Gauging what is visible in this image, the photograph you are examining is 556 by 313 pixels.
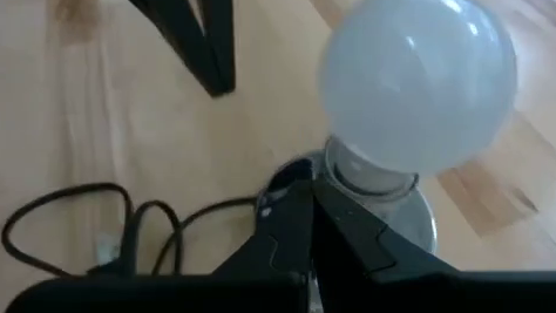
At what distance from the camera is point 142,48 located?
0.307 meters

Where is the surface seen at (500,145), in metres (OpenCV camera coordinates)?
(0.152, -0.007, 0.255)

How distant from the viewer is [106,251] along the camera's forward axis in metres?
0.213

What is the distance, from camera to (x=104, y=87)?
0.282 m

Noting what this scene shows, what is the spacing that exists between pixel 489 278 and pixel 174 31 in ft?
0.362

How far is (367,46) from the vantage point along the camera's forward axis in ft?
0.322

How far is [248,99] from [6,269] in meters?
0.174

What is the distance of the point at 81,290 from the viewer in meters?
0.037

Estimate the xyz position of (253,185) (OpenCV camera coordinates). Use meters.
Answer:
(-0.015, 0.018, 0.237)

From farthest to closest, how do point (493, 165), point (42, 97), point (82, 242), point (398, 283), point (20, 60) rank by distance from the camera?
1. point (20, 60)
2. point (42, 97)
3. point (493, 165)
4. point (82, 242)
5. point (398, 283)

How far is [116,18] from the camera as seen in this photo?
1.075 ft

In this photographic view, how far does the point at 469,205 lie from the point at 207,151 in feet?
0.548

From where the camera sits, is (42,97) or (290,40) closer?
(42,97)

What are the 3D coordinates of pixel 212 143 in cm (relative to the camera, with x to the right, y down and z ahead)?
(-4.3, -0.9, 25.4)

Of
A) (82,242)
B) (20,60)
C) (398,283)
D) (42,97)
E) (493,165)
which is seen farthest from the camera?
(20,60)

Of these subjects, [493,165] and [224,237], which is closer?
[224,237]

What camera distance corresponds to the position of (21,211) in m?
0.226

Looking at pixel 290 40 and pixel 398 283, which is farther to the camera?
pixel 290 40

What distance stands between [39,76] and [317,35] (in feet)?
0.724

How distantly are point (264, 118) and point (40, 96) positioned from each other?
0.164 meters

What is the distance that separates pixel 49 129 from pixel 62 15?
0.130m

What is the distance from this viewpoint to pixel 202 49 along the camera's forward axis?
12.1 centimetres

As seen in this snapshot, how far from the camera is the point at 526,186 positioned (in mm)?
237
